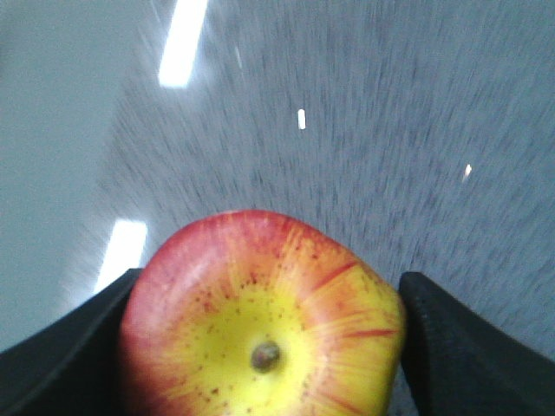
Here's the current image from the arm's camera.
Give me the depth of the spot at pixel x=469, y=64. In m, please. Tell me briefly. About 0.305 m from the camera.
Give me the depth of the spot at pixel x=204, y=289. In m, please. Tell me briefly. About 0.092 m from the camera.
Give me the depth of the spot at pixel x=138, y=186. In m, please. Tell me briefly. About 0.282 m from the camera.
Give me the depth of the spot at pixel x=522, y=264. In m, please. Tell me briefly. About 0.247 m from the camera.
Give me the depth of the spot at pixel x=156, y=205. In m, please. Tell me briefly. About 0.276 m from the camera.
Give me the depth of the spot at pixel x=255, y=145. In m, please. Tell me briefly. About 0.290 m from the camera.
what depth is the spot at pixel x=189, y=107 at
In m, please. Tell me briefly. It's 0.306 m away.
